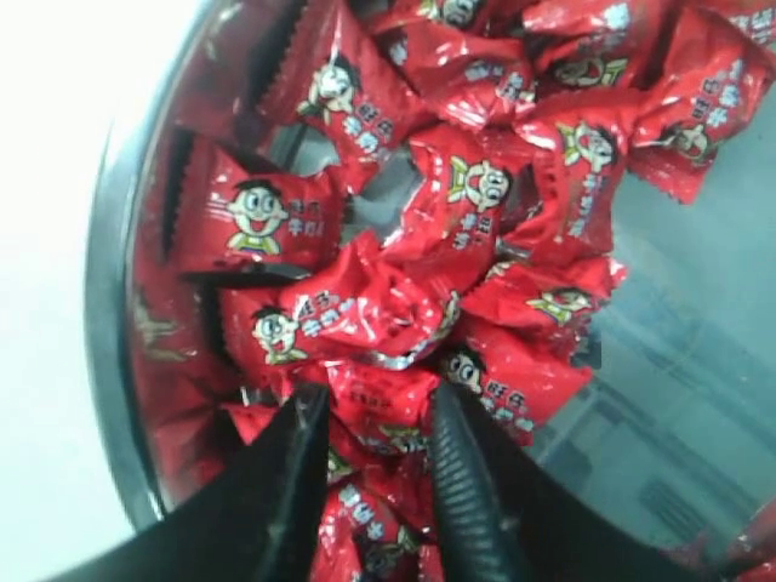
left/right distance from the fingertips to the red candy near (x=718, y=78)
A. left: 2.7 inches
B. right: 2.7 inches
B
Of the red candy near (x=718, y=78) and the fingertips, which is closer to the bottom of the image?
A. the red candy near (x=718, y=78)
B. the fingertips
B
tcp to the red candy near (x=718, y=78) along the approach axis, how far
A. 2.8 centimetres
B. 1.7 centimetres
A
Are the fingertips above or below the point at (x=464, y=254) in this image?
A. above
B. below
B
